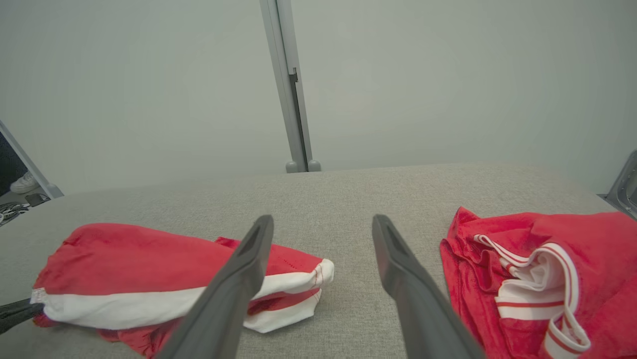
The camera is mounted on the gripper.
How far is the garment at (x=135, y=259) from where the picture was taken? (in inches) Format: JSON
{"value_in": 8.6}
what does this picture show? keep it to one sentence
two crumpled pieces of red cloth with white trim lie on a grey surface, with a gripper's two dark fingers in front and a pale panel behind.
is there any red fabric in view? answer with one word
yes
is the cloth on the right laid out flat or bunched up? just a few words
bunched up and crumpled
